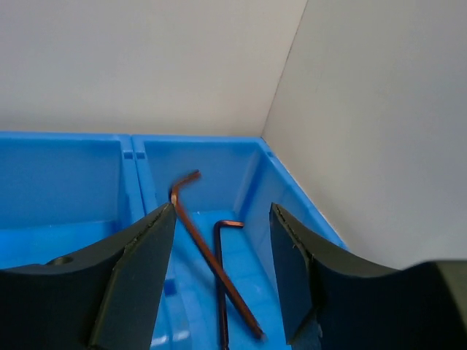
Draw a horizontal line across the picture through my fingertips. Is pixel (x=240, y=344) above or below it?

Below.

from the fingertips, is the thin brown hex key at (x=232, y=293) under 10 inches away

Yes.

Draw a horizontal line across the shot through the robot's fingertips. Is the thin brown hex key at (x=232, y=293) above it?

No.

